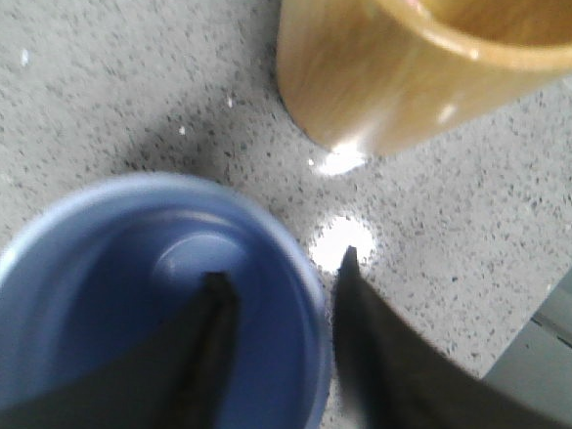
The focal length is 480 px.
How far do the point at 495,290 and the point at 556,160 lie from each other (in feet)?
0.216

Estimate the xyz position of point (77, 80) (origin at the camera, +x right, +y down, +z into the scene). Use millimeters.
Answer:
(-88, -57, 205)

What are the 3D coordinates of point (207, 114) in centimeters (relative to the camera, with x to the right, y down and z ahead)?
(-3.4, -4.3, 20.8)

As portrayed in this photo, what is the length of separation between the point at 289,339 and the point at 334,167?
0.082 meters

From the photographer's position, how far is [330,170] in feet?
0.694

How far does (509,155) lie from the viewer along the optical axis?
0.217 meters

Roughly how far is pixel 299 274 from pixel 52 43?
151mm

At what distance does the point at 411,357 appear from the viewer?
8.1 cm

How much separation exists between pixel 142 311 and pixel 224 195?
0.062m

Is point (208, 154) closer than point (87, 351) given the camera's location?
No

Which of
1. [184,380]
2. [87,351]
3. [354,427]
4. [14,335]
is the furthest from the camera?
[87,351]

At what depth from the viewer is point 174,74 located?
8.17 inches

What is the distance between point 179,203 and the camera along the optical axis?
0.530 ft

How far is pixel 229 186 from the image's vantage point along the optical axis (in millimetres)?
209

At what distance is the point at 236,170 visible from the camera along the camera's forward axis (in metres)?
0.209

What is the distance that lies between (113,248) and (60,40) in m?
0.102

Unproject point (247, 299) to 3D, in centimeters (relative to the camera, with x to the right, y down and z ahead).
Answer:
(-1.6, 3.6, 20.5)

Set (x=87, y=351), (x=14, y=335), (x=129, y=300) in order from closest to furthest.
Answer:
(x=14, y=335) < (x=87, y=351) < (x=129, y=300)

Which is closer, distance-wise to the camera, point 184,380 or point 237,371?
point 184,380

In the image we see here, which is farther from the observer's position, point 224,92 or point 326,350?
point 224,92

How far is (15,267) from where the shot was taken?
11.8 centimetres

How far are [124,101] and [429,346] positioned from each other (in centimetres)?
16.9

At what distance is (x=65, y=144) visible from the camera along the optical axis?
20.5cm
